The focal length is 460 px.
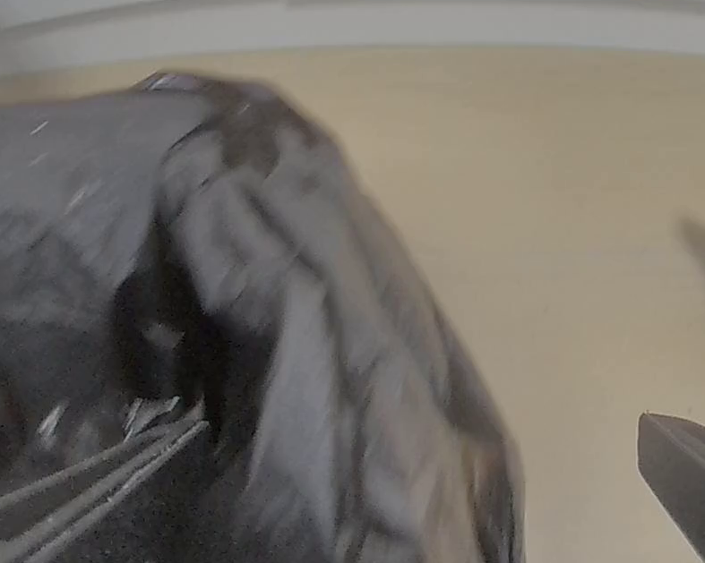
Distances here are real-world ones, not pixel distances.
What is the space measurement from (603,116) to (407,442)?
427 mm

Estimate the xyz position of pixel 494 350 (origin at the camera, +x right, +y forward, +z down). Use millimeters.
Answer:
(98, 318, 50)

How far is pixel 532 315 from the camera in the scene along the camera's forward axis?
322 millimetres

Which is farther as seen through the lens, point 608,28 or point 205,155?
point 608,28

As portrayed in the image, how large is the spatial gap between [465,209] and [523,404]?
159 millimetres

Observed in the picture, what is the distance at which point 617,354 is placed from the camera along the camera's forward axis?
298 mm

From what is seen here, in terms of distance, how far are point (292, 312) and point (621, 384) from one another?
0.953 feet

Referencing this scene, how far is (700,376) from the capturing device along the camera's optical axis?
277 mm

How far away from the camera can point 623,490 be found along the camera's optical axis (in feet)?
0.856

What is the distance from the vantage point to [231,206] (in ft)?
0.320

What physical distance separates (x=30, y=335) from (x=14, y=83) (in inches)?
25.93

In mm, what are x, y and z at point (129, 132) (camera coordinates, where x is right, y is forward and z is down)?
(-58, 110, -36)

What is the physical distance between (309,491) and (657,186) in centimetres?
40.1

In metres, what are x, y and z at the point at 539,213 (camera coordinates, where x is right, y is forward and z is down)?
(0.152, 0.355, -0.053)

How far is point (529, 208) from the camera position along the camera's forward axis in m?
0.359

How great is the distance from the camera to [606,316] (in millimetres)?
311

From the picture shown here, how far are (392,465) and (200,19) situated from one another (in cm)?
53.0

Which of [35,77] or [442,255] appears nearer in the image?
[442,255]

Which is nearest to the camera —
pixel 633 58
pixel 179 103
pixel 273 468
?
pixel 273 468

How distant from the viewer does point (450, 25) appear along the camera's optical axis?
0.431 metres

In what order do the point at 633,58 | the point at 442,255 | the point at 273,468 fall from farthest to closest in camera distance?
the point at 633,58
the point at 442,255
the point at 273,468

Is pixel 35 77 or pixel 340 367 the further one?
pixel 35 77

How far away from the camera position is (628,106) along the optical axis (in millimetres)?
387
